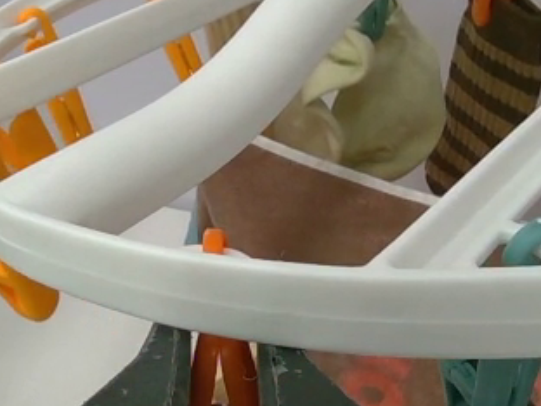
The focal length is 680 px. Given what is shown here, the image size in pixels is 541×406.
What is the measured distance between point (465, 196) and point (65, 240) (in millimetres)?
71

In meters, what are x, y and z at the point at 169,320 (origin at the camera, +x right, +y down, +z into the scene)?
(-0.018, 0.020, 0.117)

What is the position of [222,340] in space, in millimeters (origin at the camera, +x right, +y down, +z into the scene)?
(-8, 24, 118)

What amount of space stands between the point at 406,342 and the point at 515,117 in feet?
1.030

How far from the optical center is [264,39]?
169 millimetres

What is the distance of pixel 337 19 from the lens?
0.180 metres

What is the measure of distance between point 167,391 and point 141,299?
0.026 m

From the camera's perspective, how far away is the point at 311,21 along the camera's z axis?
0.175 m

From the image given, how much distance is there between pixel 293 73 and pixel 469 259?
0.253ft

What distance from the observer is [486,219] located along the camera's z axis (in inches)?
4.66

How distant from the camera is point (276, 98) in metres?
0.167

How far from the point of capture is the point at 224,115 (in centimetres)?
15.7

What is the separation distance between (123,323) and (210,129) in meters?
0.625

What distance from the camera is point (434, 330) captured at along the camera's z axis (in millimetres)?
103

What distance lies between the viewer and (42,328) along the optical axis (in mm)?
756

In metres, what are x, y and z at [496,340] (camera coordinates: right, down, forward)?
(0.034, 0.021, 0.102)

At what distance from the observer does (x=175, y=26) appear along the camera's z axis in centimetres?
23.6
